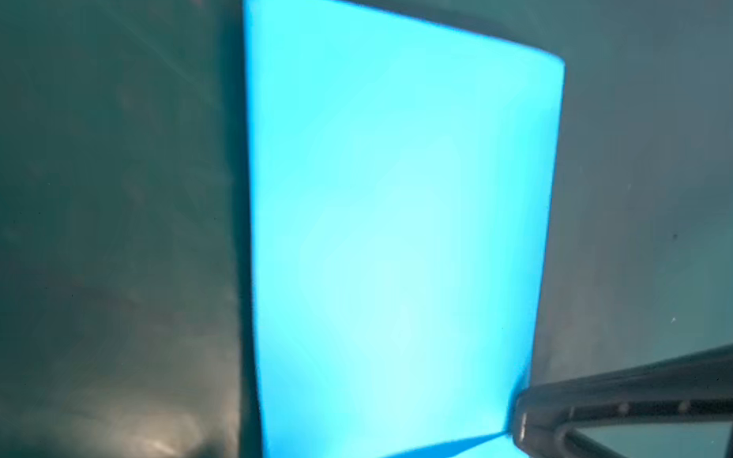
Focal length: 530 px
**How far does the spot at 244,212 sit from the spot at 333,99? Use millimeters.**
Approximately 30 mm.

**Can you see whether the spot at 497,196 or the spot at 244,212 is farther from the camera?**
The spot at 497,196.

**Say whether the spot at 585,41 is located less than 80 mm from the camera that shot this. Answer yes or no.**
No.

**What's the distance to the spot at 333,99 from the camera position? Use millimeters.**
Approximately 119 mm.

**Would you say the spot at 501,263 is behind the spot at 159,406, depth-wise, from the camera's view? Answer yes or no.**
Yes.

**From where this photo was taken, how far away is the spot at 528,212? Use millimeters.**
Approximately 162 mm.

